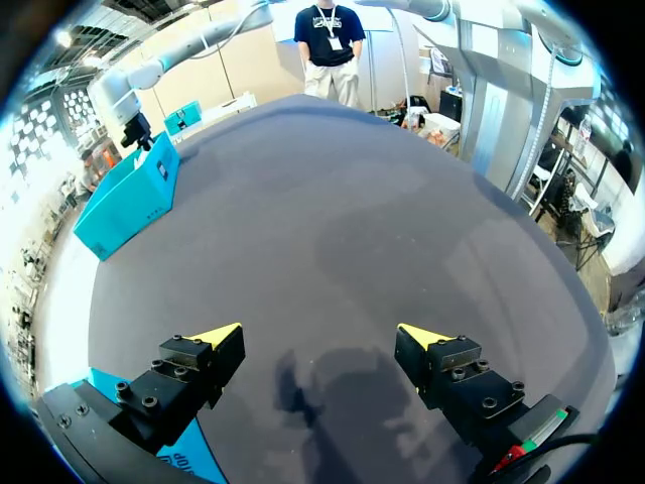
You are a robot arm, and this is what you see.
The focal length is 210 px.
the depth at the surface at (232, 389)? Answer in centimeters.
18.7 centimeters.
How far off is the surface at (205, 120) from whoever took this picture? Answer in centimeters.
121.5 centimeters.
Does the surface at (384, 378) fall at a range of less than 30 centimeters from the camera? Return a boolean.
True
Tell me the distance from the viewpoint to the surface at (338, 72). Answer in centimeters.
120.0 centimeters.
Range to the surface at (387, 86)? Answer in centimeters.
197.3 centimeters.
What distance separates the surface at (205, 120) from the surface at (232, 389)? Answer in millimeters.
1690 millimeters.
